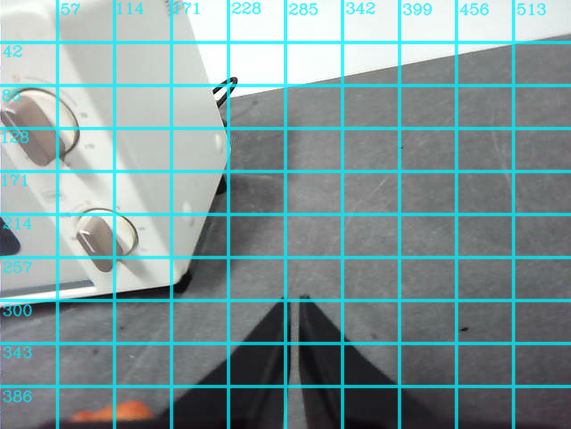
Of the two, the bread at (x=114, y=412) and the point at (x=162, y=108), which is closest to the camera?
the bread at (x=114, y=412)
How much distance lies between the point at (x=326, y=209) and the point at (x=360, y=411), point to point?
approximately 12.0 inches
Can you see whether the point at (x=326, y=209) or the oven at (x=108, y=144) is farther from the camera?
the point at (x=326, y=209)
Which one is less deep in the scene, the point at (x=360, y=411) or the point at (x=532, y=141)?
the point at (x=360, y=411)
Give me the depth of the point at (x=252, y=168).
approximately 18.4 inches
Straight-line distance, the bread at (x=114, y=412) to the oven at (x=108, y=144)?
approximately 6.0 inches
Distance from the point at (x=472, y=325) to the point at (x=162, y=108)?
approximately 9.7 inches
